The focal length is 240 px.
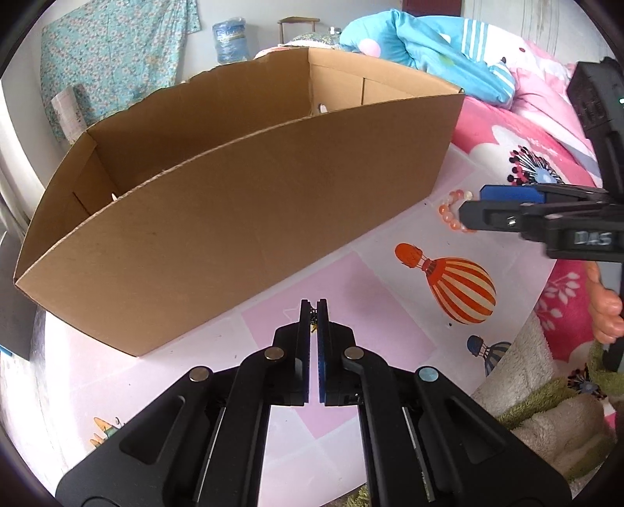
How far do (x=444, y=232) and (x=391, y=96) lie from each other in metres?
0.137

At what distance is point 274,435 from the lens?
0.349 ft

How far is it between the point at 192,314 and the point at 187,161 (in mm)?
102

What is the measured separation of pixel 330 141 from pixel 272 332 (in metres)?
0.117

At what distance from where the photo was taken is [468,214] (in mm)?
128

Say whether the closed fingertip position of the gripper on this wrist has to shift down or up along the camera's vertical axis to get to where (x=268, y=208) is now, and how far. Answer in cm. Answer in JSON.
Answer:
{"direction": "up", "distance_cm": 5.3}

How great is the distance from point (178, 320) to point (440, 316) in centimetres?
17.4

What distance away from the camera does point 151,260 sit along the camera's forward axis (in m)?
0.085

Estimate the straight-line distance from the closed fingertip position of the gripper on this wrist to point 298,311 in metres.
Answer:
0.027

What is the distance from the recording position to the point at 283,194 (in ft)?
0.345

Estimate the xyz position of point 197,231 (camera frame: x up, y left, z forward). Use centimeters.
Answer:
(0.7, 4.8, 9.1)

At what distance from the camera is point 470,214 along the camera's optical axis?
5.01 inches

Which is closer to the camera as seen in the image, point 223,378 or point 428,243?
point 223,378

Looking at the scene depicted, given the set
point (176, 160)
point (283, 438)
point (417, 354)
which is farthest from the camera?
point (176, 160)

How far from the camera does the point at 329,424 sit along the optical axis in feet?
0.363

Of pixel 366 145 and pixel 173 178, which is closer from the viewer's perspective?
pixel 173 178

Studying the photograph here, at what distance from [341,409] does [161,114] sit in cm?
31.7

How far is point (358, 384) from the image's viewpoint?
6.9cm

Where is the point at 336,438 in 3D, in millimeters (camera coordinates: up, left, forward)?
(-109, -13, 105)

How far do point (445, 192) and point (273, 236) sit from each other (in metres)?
0.193

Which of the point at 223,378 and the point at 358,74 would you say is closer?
the point at 223,378

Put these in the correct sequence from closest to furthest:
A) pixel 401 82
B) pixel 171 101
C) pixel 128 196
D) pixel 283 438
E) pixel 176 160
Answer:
pixel 128 196 → pixel 283 438 → pixel 401 82 → pixel 171 101 → pixel 176 160

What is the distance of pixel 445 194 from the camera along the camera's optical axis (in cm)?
21.8

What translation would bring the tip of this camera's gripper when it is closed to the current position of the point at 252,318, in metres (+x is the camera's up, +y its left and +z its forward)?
(-0.012, 0.040, 0.021)

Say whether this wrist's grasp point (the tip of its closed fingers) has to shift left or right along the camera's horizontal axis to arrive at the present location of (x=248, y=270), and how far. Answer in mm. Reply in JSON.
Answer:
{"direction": "left", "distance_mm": 37}

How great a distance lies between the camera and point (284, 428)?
0.109 metres

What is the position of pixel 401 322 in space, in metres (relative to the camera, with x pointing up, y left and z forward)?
(-0.049, -0.058, 0.146)
